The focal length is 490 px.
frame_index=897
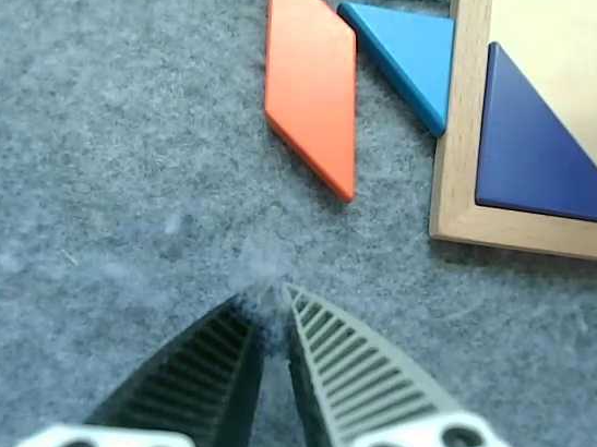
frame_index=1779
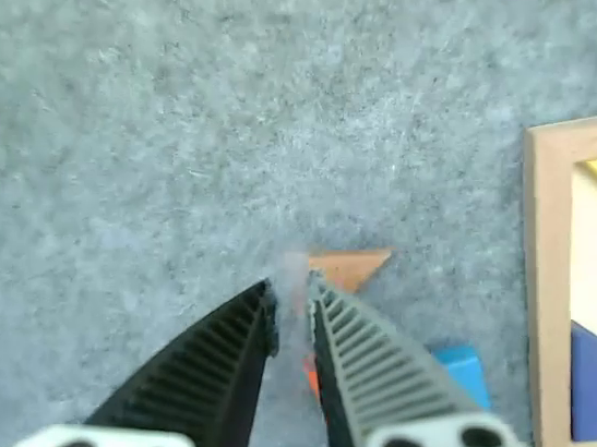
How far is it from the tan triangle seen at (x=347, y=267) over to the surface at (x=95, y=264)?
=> 8.1 centimetres
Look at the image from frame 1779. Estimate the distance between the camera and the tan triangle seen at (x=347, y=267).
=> 15.2 centimetres
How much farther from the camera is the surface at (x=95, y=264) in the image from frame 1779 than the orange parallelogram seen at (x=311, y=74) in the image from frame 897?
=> 2.5 centimetres
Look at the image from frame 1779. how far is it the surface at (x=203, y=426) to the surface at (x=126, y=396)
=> 1.5 centimetres
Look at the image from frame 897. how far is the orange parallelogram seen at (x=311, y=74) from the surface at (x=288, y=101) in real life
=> 1.0 centimetres
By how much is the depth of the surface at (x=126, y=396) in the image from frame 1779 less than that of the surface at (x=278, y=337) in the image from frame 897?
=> 4.1 centimetres
